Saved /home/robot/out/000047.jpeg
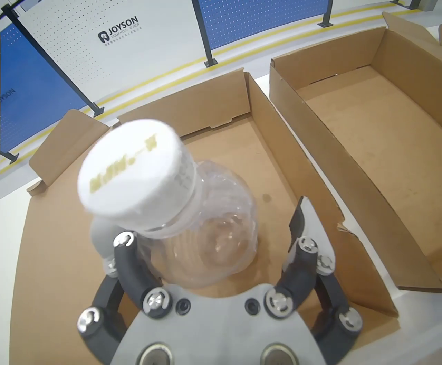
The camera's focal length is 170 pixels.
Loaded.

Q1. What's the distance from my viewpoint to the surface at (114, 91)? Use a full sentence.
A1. Along the camera's viewing axis, the surface at (114, 91) is 189.7 cm out.

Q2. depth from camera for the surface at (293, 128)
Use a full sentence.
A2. Along the camera's viewing axis, the surface at (293, 128) is 25.1 cm out.

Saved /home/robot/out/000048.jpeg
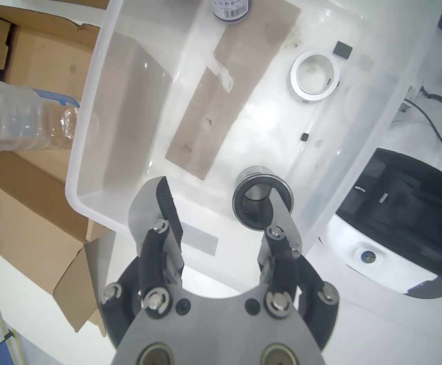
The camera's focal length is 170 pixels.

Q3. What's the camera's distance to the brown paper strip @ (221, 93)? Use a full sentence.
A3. In this image, the depth of the brown paper strip @ (221, 93) is roughly 18.8 cm.

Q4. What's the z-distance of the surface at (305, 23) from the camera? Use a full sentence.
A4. The camera sees the surface at (305, 23) at a depth of 15.9 cm.

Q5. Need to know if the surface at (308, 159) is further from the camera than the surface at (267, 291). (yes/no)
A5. Yes.

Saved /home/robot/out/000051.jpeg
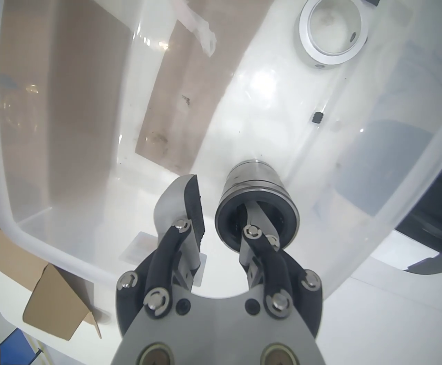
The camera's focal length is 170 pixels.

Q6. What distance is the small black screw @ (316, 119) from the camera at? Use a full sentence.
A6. The camera sees the small black screw @ (316, 119) at a depth of 13.2 cm.

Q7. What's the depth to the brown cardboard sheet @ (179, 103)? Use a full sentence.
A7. The brown cardboard sheet @ (179, 103) is at a depth of 14.1 cm.

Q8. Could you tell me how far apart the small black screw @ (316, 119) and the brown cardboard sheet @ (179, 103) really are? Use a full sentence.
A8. The vector from the small black screw @ (316, 119) to the brown cardboard sheet @ (179, 103) has a length of 11.6 cm.

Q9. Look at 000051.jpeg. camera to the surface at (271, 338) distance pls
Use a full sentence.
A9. The distance between the lens and the surface at (271, 338) is 5.0 cm.

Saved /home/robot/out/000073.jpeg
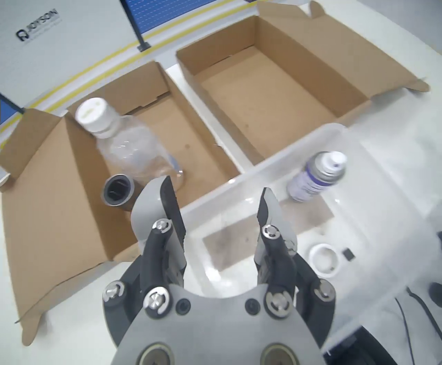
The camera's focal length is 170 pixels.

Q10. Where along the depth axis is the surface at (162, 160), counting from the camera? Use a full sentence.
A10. The surface at (162, 160) lies at roughly 22.1 cm from the camera.

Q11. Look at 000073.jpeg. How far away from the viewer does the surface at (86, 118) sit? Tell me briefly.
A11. The scene depth at the surface at (86, 118) is 13.9 cm.

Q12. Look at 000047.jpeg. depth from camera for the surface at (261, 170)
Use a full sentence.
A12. The picture puts the surface at (261, 170) at a depth of 23.5 cm.

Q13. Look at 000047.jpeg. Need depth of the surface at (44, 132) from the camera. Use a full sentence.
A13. The distance between the lens and the surface at (44, 132) is 199.8 cm.

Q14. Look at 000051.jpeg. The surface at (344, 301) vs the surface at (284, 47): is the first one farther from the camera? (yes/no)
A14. Yes.

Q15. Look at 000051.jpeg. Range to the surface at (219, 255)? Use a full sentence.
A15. By my estimate, the surface at (219, 255) is 19.7 cm from the camera.

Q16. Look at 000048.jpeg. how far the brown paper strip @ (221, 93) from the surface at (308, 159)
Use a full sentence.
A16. The distance separating the brown paper strip @ (221, 93) and the surface at (308, 159) is roughly 12.6 cm.

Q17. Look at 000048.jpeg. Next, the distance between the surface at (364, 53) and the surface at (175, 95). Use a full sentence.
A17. In the real scene, the surface at (364, 53) and the surface at (175, 95) are separated by 21.0 cm, point to point.

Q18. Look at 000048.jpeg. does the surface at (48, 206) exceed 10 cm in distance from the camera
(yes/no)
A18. Yes.

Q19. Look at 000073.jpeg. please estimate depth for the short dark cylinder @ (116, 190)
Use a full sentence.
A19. Measured from the camera, the short dark cylinder @ (116, 190) is 25.2 cm away.

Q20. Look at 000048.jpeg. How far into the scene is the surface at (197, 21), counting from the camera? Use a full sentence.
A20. Measured from the camera, the surface at (197, 21) is 17.3 cm away.

